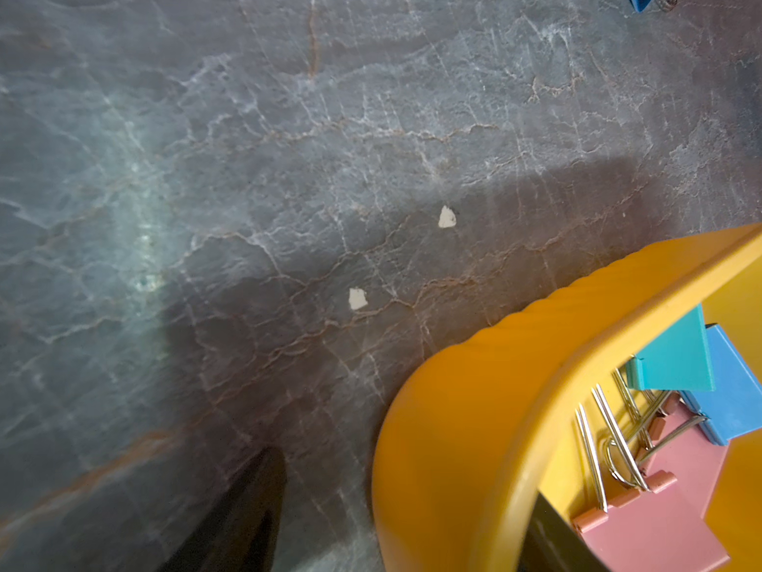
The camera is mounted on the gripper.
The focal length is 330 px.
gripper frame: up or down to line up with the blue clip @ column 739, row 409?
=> down
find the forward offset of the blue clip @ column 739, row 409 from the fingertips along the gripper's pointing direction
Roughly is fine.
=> approximately 0.06 m
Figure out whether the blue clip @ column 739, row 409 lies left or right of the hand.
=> right
